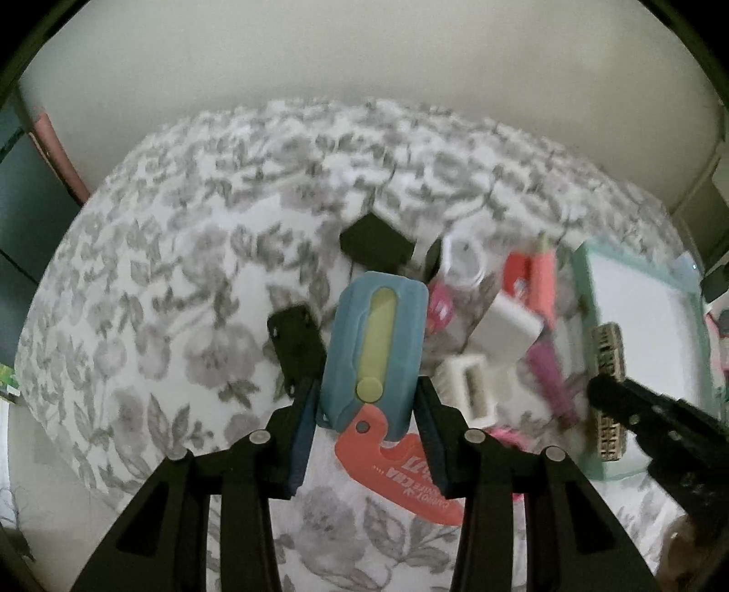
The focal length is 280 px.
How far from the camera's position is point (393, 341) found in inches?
4.41

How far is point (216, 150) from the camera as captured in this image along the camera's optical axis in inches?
13.53

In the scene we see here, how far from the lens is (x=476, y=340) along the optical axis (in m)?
0.195

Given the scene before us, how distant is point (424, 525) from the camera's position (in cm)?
15.1

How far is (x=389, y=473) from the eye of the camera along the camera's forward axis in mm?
100

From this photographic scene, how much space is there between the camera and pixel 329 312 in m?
0.221

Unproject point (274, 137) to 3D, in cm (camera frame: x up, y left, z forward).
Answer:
(26.0, 13.2, 34.2)

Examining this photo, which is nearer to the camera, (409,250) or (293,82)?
(409,250)

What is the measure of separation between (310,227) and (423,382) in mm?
200

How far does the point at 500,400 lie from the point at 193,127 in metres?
0.675

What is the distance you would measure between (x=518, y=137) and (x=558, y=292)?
296mm

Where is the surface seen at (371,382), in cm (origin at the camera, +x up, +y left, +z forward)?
(-2.7, -0.3, 10.5)

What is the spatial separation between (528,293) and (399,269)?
11.0 cm

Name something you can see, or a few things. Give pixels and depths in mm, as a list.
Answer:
- orange blade [401, 474]: 101 mm

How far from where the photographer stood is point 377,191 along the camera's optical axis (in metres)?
0.278

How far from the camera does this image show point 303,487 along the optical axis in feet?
0.543

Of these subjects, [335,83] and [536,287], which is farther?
[335,83]

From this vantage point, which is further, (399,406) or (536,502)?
(399,406)
